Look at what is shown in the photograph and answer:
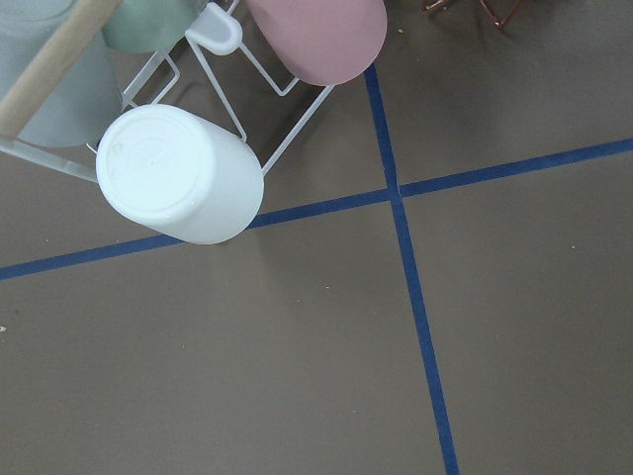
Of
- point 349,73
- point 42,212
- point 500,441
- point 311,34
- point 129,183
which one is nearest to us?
point 129,183

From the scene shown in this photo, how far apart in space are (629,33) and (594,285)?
199 mm

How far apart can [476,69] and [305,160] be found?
0.153 m

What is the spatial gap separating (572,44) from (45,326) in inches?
18.89

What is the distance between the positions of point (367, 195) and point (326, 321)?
105mm

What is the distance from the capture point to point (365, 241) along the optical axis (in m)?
0.364

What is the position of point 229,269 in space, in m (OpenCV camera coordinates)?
(-0.070, 0.024, 0.371)

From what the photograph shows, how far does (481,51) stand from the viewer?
363mm

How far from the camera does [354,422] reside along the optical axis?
361 millimetres

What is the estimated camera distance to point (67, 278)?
14.93 inches

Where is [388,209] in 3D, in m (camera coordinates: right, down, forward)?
(0.056, -0.025, 0.364)

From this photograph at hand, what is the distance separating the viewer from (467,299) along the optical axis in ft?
1.173

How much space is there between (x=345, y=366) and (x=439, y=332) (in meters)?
0.078

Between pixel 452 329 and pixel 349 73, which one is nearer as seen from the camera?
pixel 349 73

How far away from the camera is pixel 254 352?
1.205 feet

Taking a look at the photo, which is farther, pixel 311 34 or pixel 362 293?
pixel 362 293

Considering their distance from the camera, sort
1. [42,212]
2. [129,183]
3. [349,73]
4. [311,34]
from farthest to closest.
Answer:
[42,212] > [349,73] > [311,34] > [129,183]

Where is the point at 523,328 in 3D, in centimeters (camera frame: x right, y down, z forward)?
(15.9, 6.8, 35.4)

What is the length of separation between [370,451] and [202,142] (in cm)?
27.3

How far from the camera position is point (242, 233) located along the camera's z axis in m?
0.371

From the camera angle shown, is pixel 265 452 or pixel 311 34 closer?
pixel 311 34

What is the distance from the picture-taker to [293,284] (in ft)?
1.204

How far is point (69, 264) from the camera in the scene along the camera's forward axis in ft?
1.247
